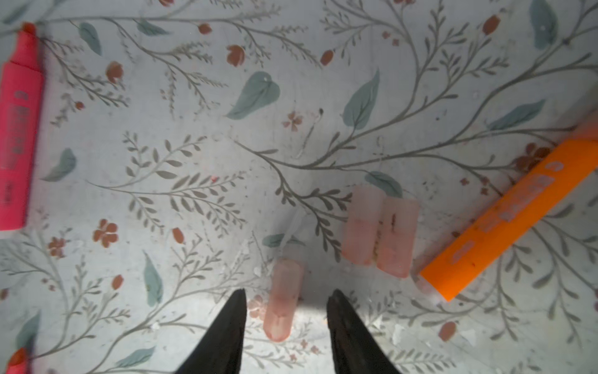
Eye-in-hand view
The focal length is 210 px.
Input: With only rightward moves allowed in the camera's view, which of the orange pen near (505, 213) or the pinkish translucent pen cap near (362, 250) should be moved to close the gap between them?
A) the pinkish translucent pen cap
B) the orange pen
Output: A
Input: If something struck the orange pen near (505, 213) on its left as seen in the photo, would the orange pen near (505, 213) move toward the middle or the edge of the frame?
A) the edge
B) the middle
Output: A
